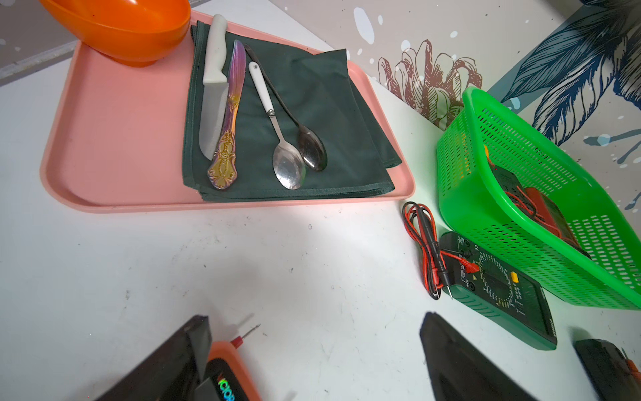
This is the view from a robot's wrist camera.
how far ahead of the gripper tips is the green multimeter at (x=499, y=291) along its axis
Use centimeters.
Close to 13.4 centimeters.
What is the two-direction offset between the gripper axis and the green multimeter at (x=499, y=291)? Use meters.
The alignment correction needed for the green multimeter at (x=499, y=291) in the gripper's frame is 0.225 meters right and 0.135 meters down.
